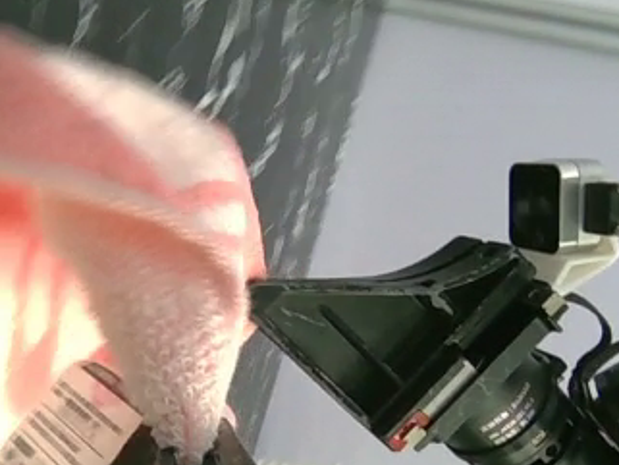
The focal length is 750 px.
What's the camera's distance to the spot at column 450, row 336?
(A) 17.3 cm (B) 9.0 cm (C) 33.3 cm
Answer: (C)
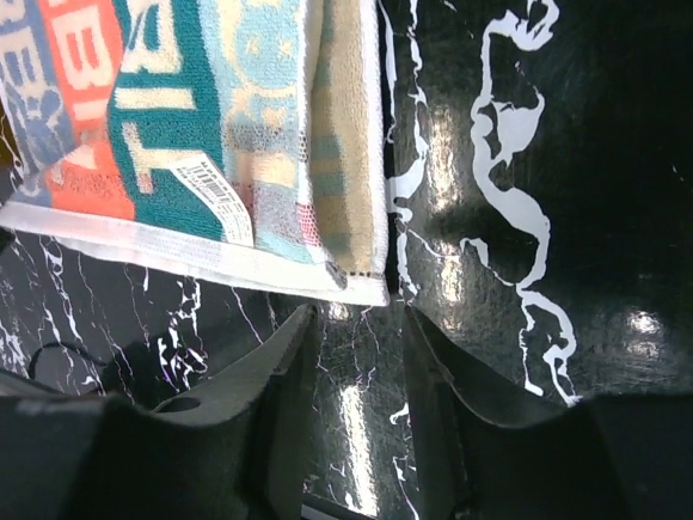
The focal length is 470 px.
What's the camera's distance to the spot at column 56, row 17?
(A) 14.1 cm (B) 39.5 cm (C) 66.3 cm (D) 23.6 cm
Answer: (D)
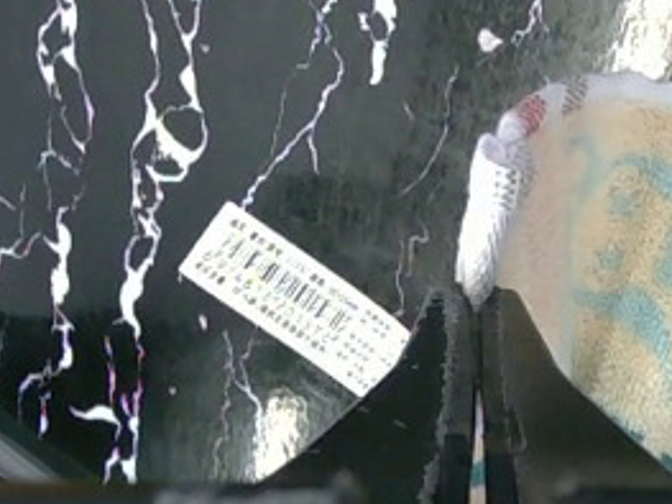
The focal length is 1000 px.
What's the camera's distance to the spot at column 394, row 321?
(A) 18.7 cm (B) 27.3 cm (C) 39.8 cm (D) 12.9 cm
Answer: (B)
